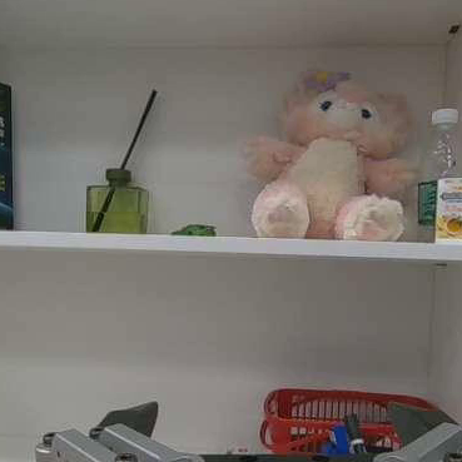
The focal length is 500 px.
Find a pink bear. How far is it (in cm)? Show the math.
Position in the image: (334, 179)
Endpoints: (249, 153), (389, 157)
Size in the image = √((389 − 249)² + (157 − 153)²) = 140 px
True size ≈ 20.6 cm
Depth = focal length × true size / size in the image = 500 × 20.6 / 140 = 73.6 cm
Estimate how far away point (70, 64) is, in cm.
82.0
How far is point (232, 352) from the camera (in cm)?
82.3
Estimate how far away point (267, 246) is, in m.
0.571
